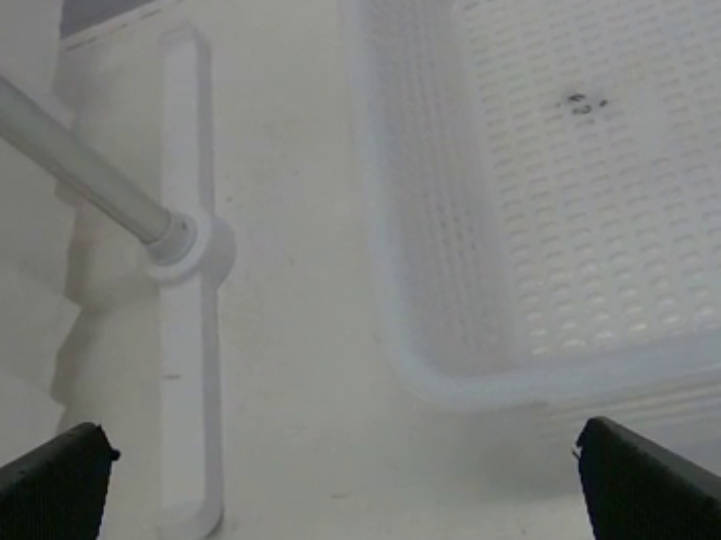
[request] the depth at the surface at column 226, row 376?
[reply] 46.6cm
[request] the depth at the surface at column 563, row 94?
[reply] 46.2cm
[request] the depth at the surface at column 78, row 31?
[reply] 68.3cm
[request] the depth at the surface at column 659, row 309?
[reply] 38.6cm
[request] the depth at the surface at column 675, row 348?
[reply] 27.9cm
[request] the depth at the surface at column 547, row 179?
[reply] 44.1cm
